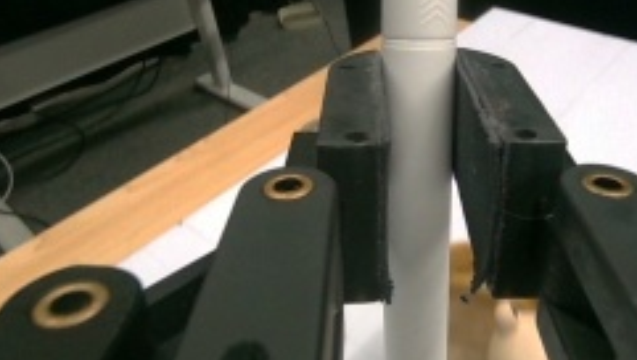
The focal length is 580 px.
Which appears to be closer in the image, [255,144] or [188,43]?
[255,144]

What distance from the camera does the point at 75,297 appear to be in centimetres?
6.5

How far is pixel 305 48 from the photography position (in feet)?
7.11

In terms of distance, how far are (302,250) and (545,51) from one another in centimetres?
51.4

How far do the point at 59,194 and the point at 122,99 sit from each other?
0.49 meters

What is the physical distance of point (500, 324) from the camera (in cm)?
17.9

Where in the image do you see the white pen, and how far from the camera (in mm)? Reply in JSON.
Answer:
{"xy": [418, 149], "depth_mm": 99}

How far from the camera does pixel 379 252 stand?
85mm

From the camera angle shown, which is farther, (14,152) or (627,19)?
(14,152)

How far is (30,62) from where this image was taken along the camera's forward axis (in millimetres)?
1542

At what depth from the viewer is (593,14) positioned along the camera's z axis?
0.77 metres

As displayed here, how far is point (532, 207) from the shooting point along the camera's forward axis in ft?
0.27

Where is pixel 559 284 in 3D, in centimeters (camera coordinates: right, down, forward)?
(3.4, 1.5, 7.9)

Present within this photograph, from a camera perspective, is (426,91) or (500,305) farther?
(500,305)

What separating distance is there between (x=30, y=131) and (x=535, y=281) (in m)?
2.07

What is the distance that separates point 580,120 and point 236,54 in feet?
6.21

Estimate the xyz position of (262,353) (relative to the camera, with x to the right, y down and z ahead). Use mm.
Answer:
(-5, 15, 53)

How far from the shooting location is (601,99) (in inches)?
17.37
